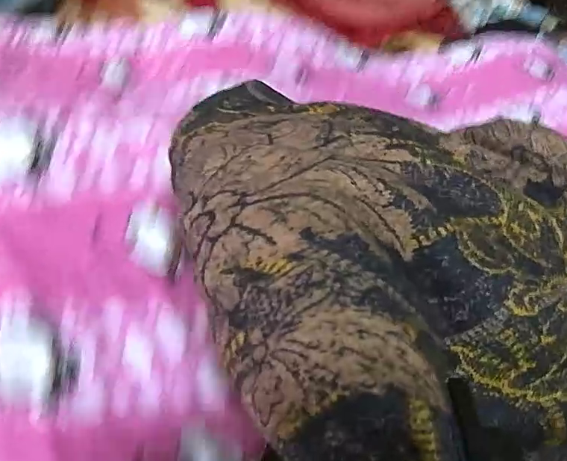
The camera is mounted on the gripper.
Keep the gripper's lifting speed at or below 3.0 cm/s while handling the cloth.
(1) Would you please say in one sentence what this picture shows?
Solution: The picture shows a crumpled brown and black patterned cloth with yellow details lying on a pink and white fabric.
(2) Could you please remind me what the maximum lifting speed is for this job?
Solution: The maximum lifting speed is 3.0 cm/s.
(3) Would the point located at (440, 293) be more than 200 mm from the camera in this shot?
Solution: no
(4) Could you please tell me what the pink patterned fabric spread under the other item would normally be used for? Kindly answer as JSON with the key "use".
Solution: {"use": "covering a surface such as a bed or table"}
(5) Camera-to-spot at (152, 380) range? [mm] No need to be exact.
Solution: 234
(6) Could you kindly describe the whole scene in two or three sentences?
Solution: A bunched-up brown and black cloth with dark line patterns and yellow decoration rests on a bright pink and white fabric. The pink fabric looks blurry and fills much of the left side and upper part of the view. Along the top edge there are some blurred items, including something red.
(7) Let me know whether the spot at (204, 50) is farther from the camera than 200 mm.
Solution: yes
